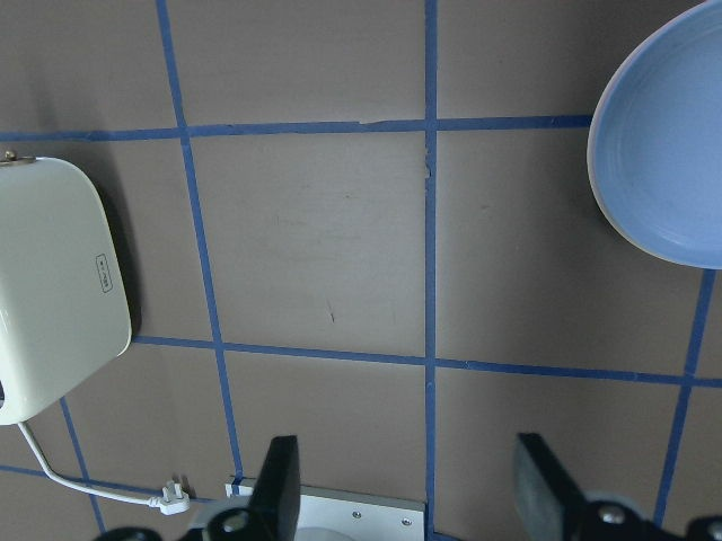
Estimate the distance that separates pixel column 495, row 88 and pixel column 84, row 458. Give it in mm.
704 millimetres

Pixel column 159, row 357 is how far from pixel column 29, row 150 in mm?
267 millimetres

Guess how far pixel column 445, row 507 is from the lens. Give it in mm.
608 millimetres

